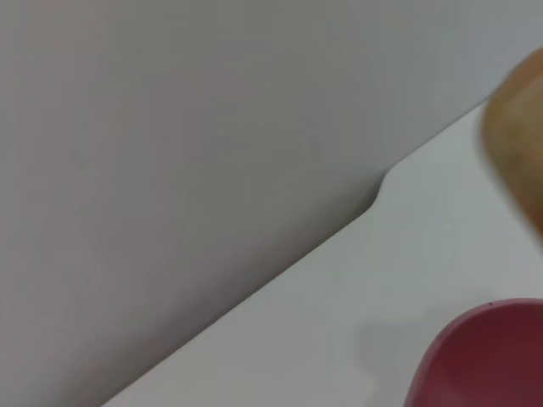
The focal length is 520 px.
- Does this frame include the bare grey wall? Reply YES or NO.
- YES
